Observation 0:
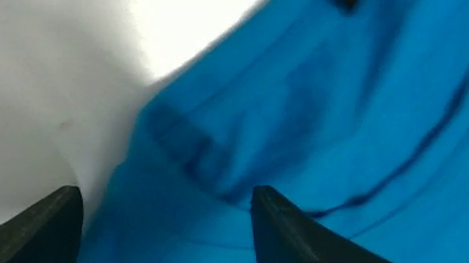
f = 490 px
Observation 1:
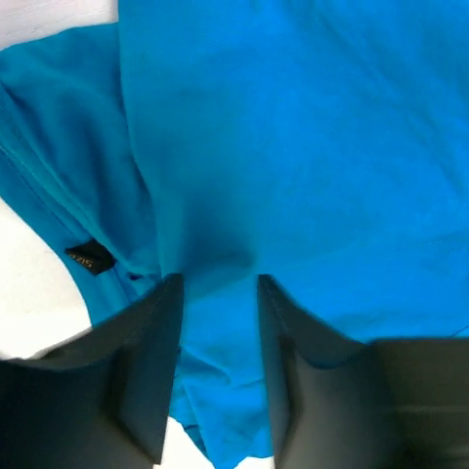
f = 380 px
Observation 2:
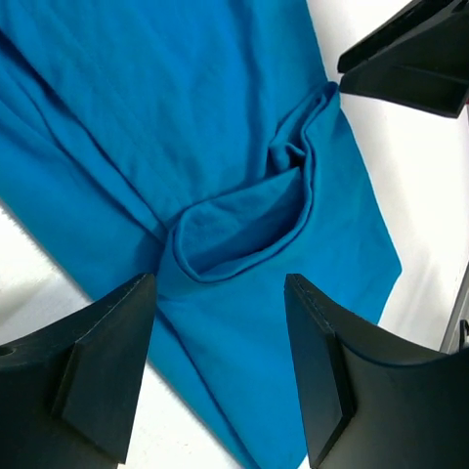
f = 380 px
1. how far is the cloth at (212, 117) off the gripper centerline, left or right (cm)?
0.5 cm to the left
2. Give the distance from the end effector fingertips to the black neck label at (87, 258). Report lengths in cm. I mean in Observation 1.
approximately 6.2 cm
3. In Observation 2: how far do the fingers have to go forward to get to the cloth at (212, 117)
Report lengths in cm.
approximately 8.8 cm
